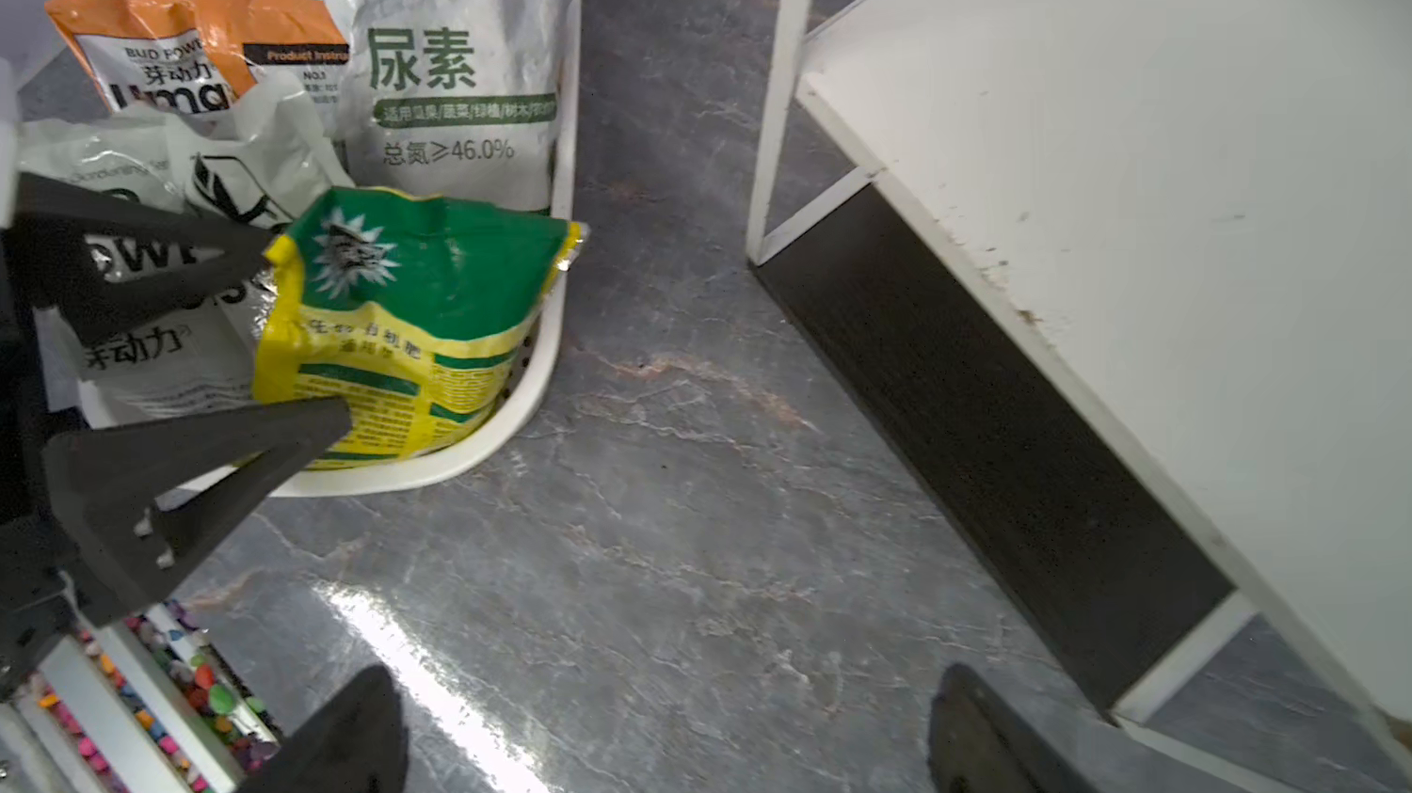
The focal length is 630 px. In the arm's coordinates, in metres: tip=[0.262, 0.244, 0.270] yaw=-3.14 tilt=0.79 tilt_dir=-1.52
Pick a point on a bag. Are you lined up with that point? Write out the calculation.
Bag: pixel (415, 316)
Where the gripper would land, going straight down: (685, 614)
Error right in the image ≈ -0.096 m
Error up in the image ≈ 0.101 m
Image right, in the arm's axes = (cos(yaw), sin(yaw)) = (cos(-3.14), sin(-3.14)) = (-1.000, -0.002)
Image up, in the arm's axes = (-sin(yaw), cos(yaw)) = (0.002, -1.000)
Move = error right × image right + error up × image up = -0.096 × (-1.000, -0.002) + 0.101 × (0.002, -1.000) = (0.096, -0.101) m
New position = tip + move = (0.262, 0.244) + (0.096, -0.101) = (0.358, 0.143) m
Distance to move = √(0.096² + (-0.101)²) = 0.139 m
Lined up (within 0.02 m)? 0.139 ≥ 0.02, so no
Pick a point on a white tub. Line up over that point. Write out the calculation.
White tub: pixel (432, 468)
Where the gripper would land, going straight down: (685, 614)
Error right in the image ≈ -0.110 m
Error up in the image ≈ 0.059 m
Image right, in the arm's axes = (cos(yaw), sin(yaw)) = (cos(-3.14), sin(-3.14)) = (-1.000, -0.002)
Image up, in the arm's axes = (-sin(yaw), cos(yaw)) = (0.002, -1.000)
Move = error right × image right + error up × image up = -0.110 × (-1.000, -0.002) + 0.059 × (0.002, -1.000) = (0.110, -0.059) m
New position = tip + move = (0.262, 0.244) + (0.110, -0.059) = (0.372, 0.185) m
Distance to move = √(0.110² + (-0.059)²) = 0.125 m
Lined up already (within 0.02 m)? 0.125 ≥ 0.02, so no
